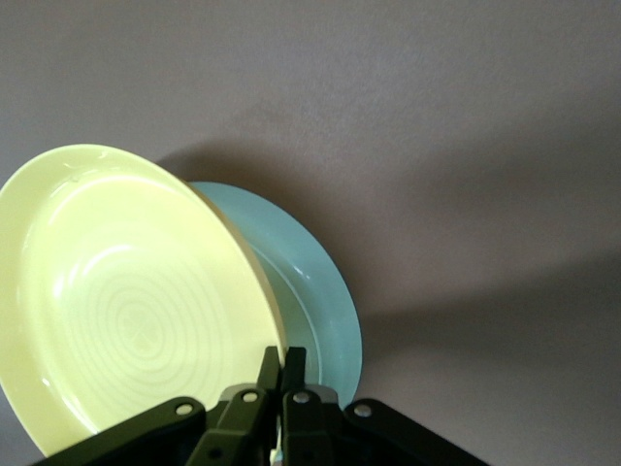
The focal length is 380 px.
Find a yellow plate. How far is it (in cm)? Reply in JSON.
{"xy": [126, 301], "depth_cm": 18.7}
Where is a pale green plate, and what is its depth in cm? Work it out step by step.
Pixel: (315, 295)
Endpoints: (242, 189), (357, 386)
Span in the image = sqrt((357 - 242)**2 + (386 - 189)**2) = 228 px
Real span ~ 12.0 cm
Distance from the camera = focal length * real span / span in the image = 380 * 12.0 / 228 = 20.0 cm
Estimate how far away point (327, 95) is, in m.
0.175
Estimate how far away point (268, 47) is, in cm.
17.9
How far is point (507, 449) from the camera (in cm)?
18.7
